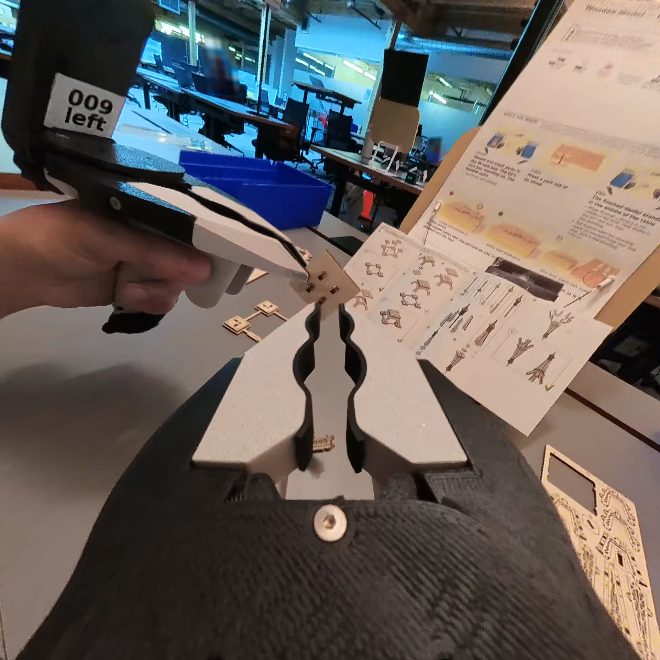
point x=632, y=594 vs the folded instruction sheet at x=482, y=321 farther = The folded instruction sheet at x=482, y=321
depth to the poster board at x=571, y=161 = 39.5 cm
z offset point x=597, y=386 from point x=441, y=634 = 43.7 cm
